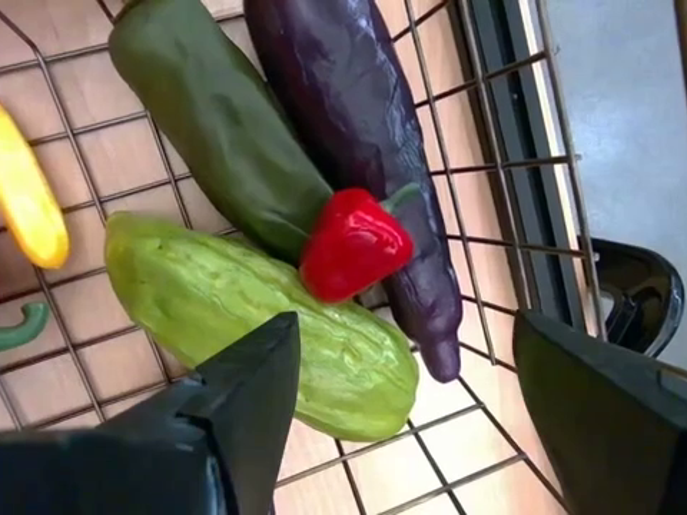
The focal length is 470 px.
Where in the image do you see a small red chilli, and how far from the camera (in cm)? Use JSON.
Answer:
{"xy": [357, 239], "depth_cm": 14.1}

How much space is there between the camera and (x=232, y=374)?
7.5 cm

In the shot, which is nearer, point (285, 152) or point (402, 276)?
point (285, 152)

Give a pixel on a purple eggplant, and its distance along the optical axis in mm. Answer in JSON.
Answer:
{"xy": [351, 143], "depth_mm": 156}

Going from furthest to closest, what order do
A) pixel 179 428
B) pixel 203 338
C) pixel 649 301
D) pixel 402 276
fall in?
pixel 649 301 > pixel 402 276 > pixel 203 338 > pixel 179 428

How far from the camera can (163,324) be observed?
147 mm

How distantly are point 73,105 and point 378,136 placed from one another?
0.114 metres

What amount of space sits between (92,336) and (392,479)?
0.149m

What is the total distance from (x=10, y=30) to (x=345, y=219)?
14.0 centimetres

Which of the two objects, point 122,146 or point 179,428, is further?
point 122,146

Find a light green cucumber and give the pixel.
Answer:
[256, 318]

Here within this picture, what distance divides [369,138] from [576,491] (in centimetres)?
11.6

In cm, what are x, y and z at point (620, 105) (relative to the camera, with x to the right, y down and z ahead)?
(69.2, -38.1, 113.5)

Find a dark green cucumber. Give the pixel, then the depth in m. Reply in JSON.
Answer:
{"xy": [218, 122], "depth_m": 0.150}

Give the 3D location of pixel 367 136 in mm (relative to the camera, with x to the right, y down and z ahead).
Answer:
(8, -40, 156)

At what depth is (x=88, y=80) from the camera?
0.568 ft

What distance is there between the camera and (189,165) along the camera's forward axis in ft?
0.537

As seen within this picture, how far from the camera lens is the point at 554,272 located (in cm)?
20.1

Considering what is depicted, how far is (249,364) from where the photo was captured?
3.09 inches

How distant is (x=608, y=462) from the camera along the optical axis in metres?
0.069

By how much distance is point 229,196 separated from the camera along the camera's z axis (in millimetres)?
158
